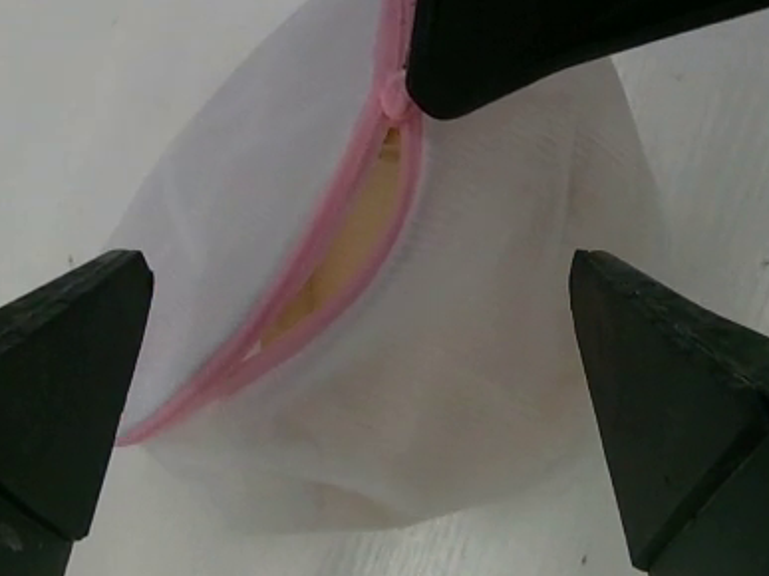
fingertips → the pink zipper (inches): 1.8
